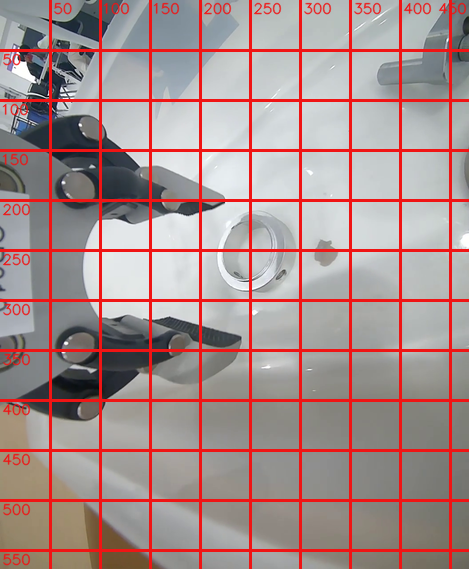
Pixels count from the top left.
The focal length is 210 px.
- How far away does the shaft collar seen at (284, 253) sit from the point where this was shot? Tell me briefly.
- Its depth is about 5.2 in.
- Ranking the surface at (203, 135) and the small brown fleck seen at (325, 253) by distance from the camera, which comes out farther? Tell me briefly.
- That would be the surface at (203, 135).
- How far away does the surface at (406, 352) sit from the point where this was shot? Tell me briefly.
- Its depth is about 3.5 in.
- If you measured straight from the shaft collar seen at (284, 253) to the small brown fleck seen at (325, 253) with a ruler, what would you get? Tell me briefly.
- I'd say 1.0 in.
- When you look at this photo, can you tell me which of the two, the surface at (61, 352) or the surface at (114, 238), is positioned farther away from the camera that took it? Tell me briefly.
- The surface at (114, 238) is further.
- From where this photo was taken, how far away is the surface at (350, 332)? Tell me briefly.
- Close to 4.1 in.
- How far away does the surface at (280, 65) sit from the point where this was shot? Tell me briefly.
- Roughly 6.0 in from the viewpoint.
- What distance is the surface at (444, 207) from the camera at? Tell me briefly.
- 3.4 in, roughly.
